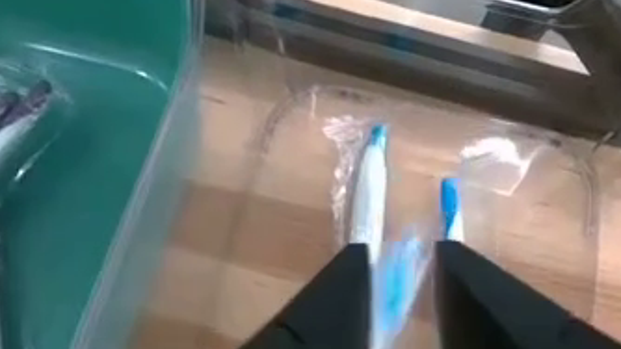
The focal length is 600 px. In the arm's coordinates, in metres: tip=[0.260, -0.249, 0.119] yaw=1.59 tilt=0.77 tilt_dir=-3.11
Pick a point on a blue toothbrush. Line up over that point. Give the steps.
Blue toothbrush: at (372, 214)
Spot straight below the gripper: (387, 341)
Offset right in the image ≈ -0.005 m
Offset up in the image ≈ 0.047 m
Image right, in the arm's axes = (cos(yaw), sin(yaw)) = (cos(1.59), sin(1.59)) = (-0.019, 1.000)
Image up, in the arm's axes = (-sin(yaw), cos(yaw)) = (-1.000, -0.019)
Move = offset right · image right + offset up · image up = -0.005 · (-0.019, 1.000) + 0.047 · (-1.000, -0.019) = (-0.047, -0.006) m
New position = tip + move = (0.260, -0.249) + (-0.047, -0.006) = (0.213, -0.255) m
Distance to move = √((-0.047)² + (-0.006)²) = 0.047 m
Lined up to begin with (within 0.02 m)? 0.047 ≥ 0.02, so no
